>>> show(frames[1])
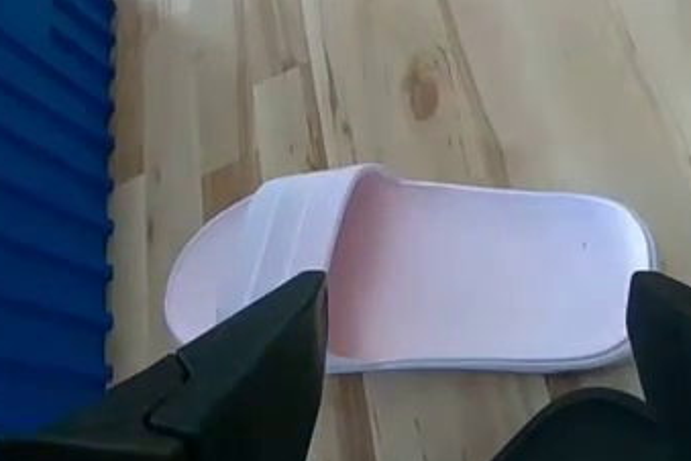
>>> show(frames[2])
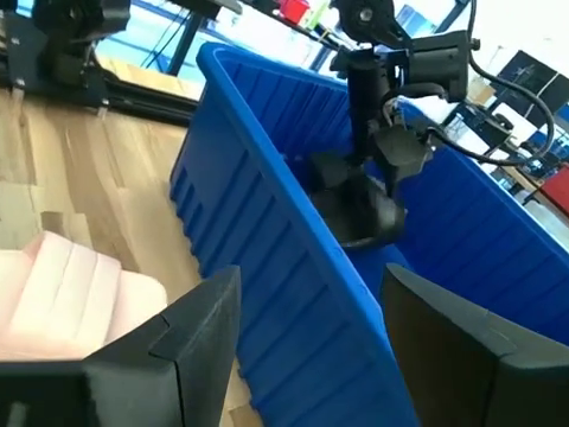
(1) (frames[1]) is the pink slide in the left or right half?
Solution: right
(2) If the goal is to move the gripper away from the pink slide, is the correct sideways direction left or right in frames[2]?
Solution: right
